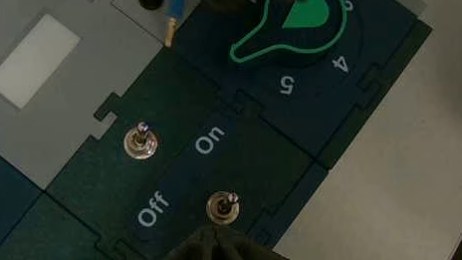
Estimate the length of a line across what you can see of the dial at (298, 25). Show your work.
Actual size ≈ 6.1 cm
Edges: (230, 54), (345, 6)
Size in the image = √((345 − 230)² + (54 − 6)²) = 125 px
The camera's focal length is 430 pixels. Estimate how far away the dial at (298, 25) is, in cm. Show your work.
Depth = focal length × actual size / size in the image = 430 × 6.1 / 125 = 21.0 cm
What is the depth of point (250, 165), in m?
0.23
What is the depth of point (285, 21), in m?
0.21
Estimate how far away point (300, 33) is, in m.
0.21
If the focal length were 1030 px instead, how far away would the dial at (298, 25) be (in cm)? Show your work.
Depth = focal length × actual size / size in the image = 1030 × 6.1 / 125 = 50.3 cm
